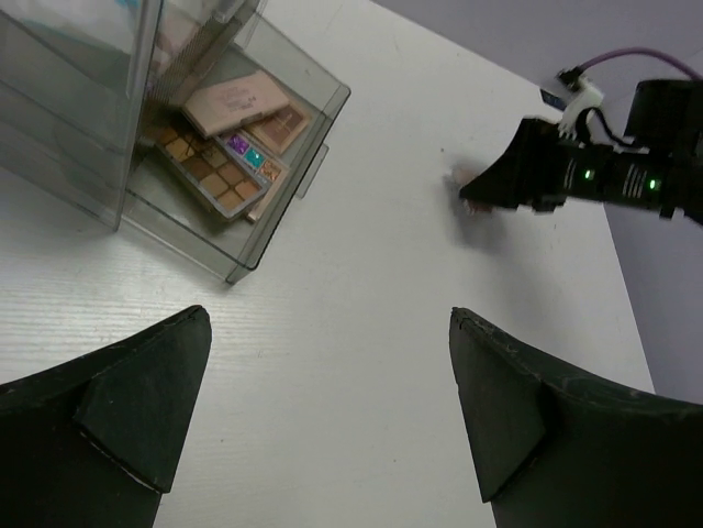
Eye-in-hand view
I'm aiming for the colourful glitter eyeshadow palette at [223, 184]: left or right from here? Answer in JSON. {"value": "left"}
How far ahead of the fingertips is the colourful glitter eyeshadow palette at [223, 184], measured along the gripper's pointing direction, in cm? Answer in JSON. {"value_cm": 20.8}
